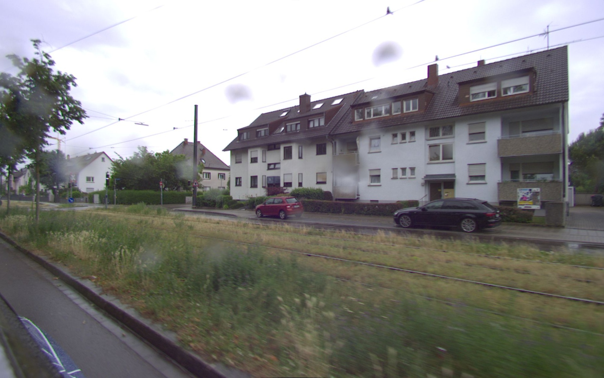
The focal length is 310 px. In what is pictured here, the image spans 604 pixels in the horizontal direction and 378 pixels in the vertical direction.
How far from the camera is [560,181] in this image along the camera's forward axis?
1954 centimetres

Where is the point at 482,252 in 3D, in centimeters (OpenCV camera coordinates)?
(512, 173, 870)

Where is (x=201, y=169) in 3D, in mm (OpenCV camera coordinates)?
(-17349, -3193, 56685)

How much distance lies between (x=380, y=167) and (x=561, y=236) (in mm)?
14761

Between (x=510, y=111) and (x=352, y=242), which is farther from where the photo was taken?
(x=510, y=111)

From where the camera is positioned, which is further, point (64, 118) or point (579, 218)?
point (579, 218)

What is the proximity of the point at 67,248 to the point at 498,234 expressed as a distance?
14729 millimetres

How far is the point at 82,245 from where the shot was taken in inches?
271

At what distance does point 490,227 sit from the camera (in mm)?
13005

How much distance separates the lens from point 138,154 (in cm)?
4922

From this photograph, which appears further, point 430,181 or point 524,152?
point 430,181

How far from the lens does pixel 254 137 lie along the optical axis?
37.0m

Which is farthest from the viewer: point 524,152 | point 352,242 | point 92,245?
point 524,152

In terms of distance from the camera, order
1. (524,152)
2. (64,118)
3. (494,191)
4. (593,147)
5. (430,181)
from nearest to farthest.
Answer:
(64,118) → (524,152) → (494,191) → (430,181) → (593,147)

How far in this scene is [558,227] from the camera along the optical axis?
14839 millimetres

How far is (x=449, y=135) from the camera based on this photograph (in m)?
23.0

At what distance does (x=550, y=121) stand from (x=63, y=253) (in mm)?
25591

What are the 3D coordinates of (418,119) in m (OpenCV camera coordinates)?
(9.23, -5.05, 23.84)

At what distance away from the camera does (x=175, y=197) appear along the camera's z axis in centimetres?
4698

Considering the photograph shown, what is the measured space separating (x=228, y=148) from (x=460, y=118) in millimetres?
26168

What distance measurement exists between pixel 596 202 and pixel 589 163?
459cm

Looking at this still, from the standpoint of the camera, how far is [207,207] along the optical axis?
34.1 metres

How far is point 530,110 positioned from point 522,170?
12.7 ft
